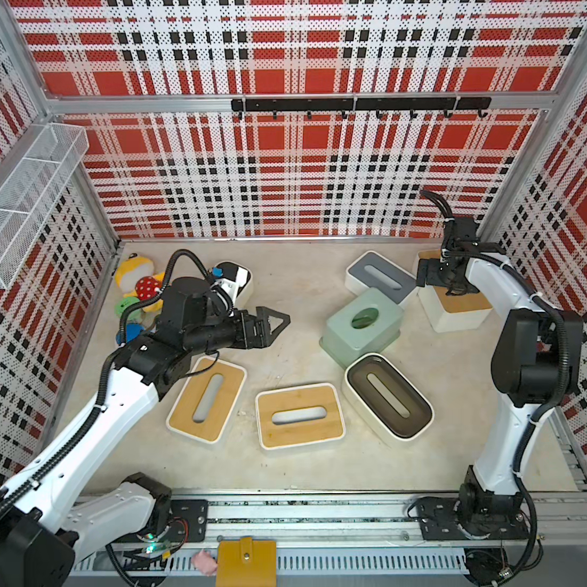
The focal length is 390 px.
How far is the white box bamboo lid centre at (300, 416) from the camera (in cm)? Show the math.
Endpoints: (295, 386), (304, 445)
True span ≈ 12.1 cm
Span in the image = √((304 − 295)² + (445 − 386)²) = 60 px
Distance = focal length × true span ÷ span in the image = 390 × 12.1 ÷ 60 = 78.7 cm
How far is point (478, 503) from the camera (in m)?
0.657
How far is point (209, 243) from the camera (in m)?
1.293
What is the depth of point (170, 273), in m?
0.570
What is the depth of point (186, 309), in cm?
55.7
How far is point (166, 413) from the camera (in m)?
0.829
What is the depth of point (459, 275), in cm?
73.9
